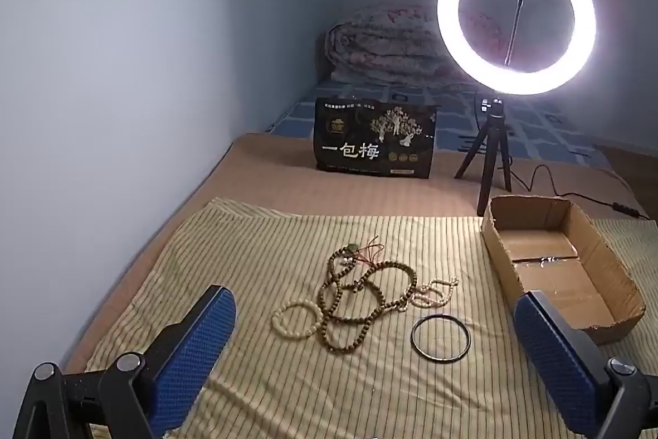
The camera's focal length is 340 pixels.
With the gripper opened to 6 cm, will the black snack bag at (359, 137) fit between the fingers? Reply YES or NO.
Answer: NO
Before I go further, how long is the black snack bag at (359, 137)?
Answer: About 23.0 cm
Please report the distance between the lens and the striped cloth at (276, 416).
Answer: About 27.9 cm
In this picture, how far from the camera is the black snack bag at (359, 137)?
Answer: About 65.1 cm
How far do you reckon the black snack bag at (359, 137) is from the striped cloth at (276, 416)?
Answer: About 50.1 cm
